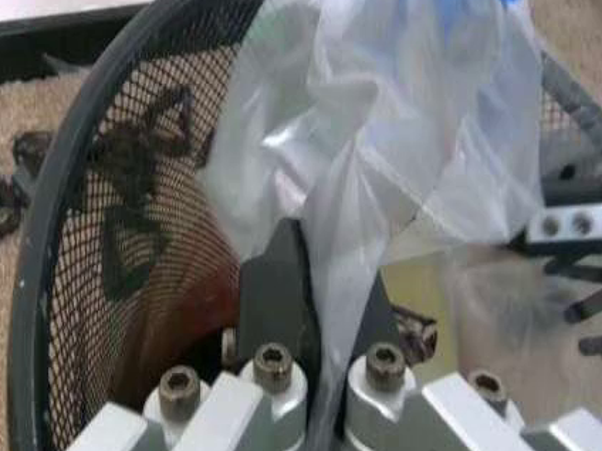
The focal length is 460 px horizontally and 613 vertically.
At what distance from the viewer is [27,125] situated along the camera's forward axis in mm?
400

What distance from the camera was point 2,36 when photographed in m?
0.378

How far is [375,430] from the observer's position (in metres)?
0.091

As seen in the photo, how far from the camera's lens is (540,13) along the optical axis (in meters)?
0.717

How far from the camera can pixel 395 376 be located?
9.1 cm

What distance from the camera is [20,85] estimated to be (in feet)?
1.349

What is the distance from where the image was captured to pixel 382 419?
89 mm
